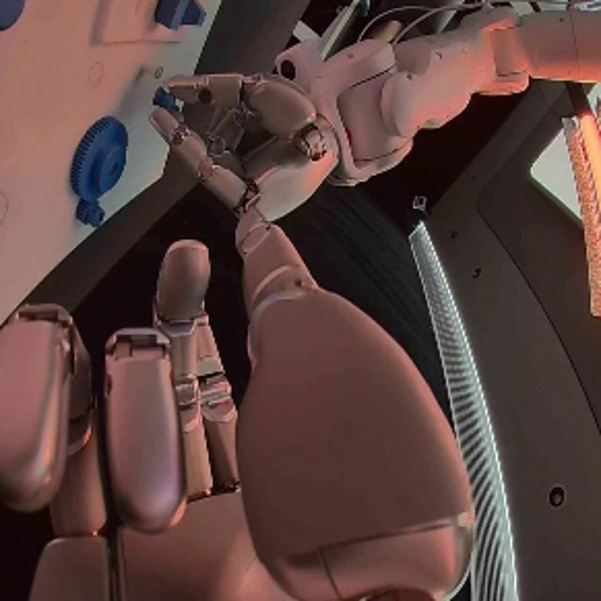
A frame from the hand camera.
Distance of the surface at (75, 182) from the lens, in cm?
Somewhere near 16.2 centimeters.

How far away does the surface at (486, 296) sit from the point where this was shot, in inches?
Roughly 69.4 inches from the viewpoint.

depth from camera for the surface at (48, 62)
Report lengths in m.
Around 0.091 meters.

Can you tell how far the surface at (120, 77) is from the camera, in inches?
Looks like 6.3 inches.

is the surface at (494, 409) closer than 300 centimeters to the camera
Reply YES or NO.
YES

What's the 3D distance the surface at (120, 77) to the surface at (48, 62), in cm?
I'd say 7.6 centimeters.

